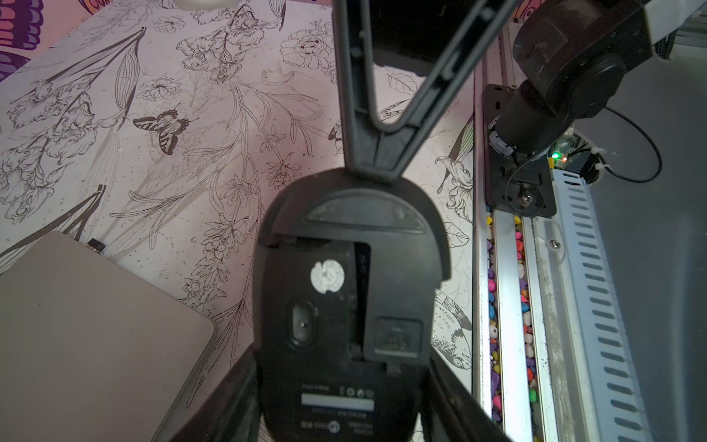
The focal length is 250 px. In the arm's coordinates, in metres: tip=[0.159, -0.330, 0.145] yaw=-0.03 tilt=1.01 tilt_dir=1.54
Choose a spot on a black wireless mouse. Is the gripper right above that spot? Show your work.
Black wireless mouse: at (345, 291)
Spot straight below the gripper: (342, 357)
Gap right in the image ≈ 0.001 m
Gap up in the image ≈ 0.014 m
Image right, in the arm's axes = (cos(yaw), sin(yaw)) = (cos(-0.03), sin(-0.03)) = (1.000, -0.030)
Image up, in the arm's axes = (-sin(yaw), cos(yaw)) = (0.030, 1.000)
Move = gap right * image right + gap up * image up = 0.001 * (1.000, -0.030) + 0.014 * (0.030, 1.000) = (0.001, 0.014) m
Target = tip + move = (0.159, -0.330) + (0.001, 0.014) = (0.160, -0.316) m
Distance to move = sqrt(0.001^2 + 0.014^2) = 0.014 m
Lined up (within 0.02 m)? 0.014 < 0.02, so yes
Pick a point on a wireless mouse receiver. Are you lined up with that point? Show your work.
Wireless mouse receiver: at (96, 245)
Spot straight below the gripper: (342, 357)
Gap right in the image ≈ -0.246 m
Gap up in the image ≈ 0.099 m
Image right, in the arm's axes = (cos(yaw), sin(yaw)) = (cos(-0.03), sin(-0.03)) = (1.000, -0.030)
Image up, in the arm's axes = (-sin(yaw), cos(yaw)) = (0.030, 1.000)
Move = gap right * image right + gap up * image up = -0.246 * (1.000, -0.030) + 0.099 * (0.030, 1.000) = (-0.243, 0.106) m
Target = tip + move = (0.159, -0.330) + (-0.243, 0.106) = (-0.084, -0.224) m
Distance to move = sqrt((-0.243)^2 + 0.106^2) = 0.265 m
Lined up (within 0.02 m)? 0.265 >= 0.02, so no
